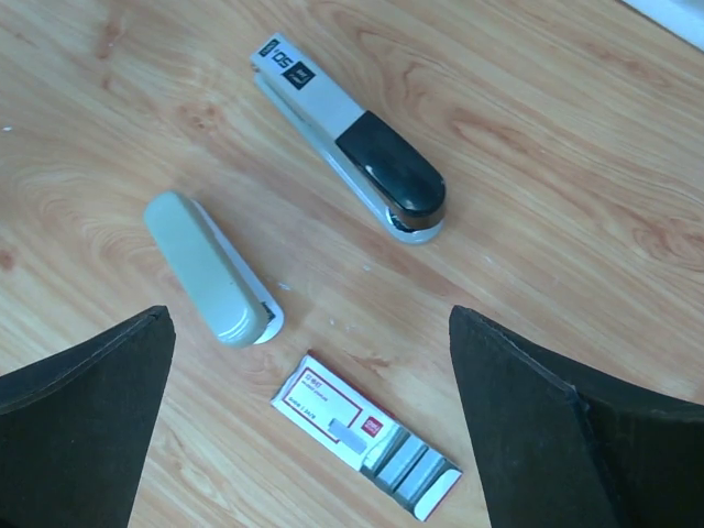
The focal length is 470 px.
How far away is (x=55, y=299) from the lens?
1.001 ft

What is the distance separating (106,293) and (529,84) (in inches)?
11.99

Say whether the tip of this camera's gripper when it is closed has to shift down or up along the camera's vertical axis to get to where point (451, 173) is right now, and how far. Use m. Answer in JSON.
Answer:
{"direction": "up", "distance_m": 0.074}

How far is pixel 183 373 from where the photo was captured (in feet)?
0.988

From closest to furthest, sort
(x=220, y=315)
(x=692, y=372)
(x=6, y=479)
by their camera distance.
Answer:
(x=6, y=479) → (x=220, y=315) → (x=692, y=372)

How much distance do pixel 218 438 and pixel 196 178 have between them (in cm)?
17.1

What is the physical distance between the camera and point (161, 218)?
26.4 centimetres

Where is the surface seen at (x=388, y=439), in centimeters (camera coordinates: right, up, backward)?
(2.1, -10.6, -28.9)

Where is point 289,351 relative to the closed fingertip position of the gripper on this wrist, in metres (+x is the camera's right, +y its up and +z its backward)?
(-0.021, -0.039, -0.152)

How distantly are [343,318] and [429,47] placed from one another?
0.589 ft

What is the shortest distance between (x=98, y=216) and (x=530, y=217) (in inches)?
11.06

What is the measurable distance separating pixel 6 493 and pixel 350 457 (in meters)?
0.240

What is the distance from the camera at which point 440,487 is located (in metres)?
0.283

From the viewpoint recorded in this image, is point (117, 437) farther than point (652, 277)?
No

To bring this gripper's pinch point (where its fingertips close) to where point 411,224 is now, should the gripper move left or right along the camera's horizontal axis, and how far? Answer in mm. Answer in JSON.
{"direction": "right", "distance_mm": 50}

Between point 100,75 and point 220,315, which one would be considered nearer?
point 220,315

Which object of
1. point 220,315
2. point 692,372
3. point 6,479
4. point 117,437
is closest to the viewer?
point 6,479

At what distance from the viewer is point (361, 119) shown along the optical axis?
0.248 m

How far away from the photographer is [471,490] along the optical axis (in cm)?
29.3

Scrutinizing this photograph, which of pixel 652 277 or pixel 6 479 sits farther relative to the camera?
pixel 652 277

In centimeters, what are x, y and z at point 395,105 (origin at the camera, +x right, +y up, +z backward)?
(2.7, 10.1, -30.2)

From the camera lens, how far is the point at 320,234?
30.1 cm

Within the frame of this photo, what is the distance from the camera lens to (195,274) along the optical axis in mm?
251

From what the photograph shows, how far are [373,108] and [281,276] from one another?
4.83 inches

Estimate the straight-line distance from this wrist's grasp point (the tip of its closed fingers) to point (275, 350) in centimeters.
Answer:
15.9

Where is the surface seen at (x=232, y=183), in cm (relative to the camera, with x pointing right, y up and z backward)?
(-7.9, 5.3, -30.4)

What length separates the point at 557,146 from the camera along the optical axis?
298 mm
